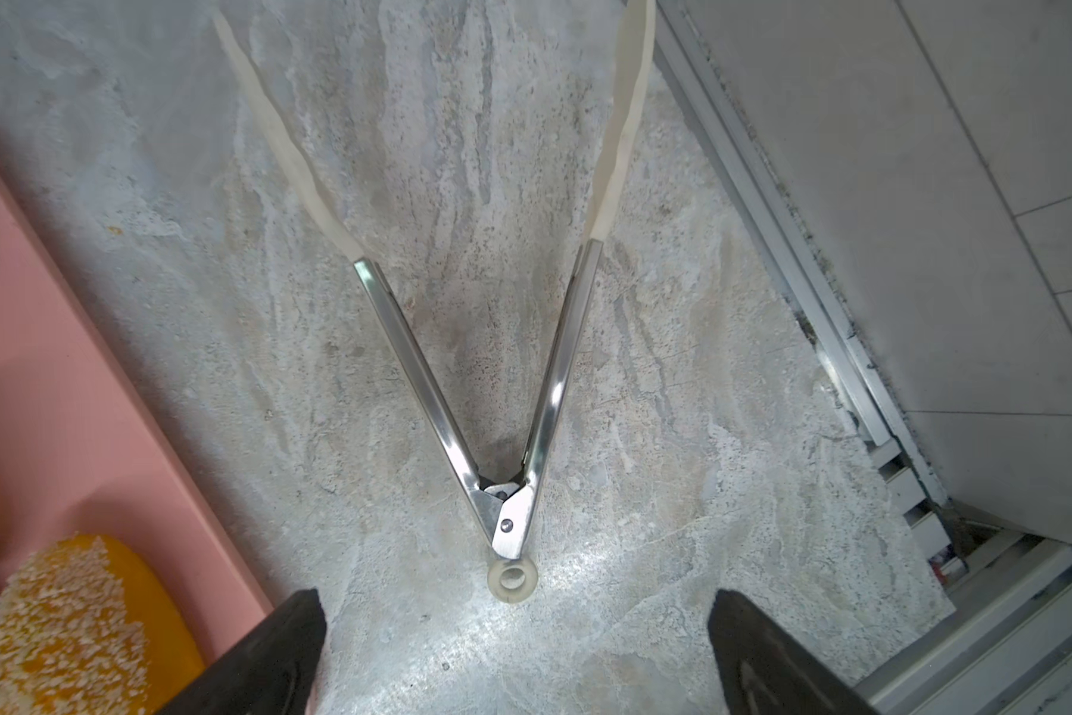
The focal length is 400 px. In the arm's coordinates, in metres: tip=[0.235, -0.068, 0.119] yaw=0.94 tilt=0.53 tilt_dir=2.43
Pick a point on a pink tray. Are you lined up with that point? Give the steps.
Pink tray: pixel (75, 465)
Going straight down, the gripper lands at: (498, 518)
Error right in the picture ≈ -0.195 m
Error up in the picture ≈ 0.024 m
Picture right, in the arm's axes = (cos(yaw), sin(yaw)) = (cos(0.94), sin(0.94)) = (0.590, 0.808)
Picture up, in the arm's axes = (-sin(yaw), cos(yaw)) = (-0.808, 0.590)
Move = error right × picture right + error up × picture up = -0.195 × (0.590, 0.808) + 0.024 × (-0.808, 0.590) = (-0.134, -0.143) m
Goal = tip + move = (0.235, -0.068) + (-0.134, -0.143) = (0.101, -0.211) m
Distance to move = √((-0.134)² + (-0.143)²) = 0.196 m
Lined up (within 0.02 m)? 0.196 ≥ 0.02, so no
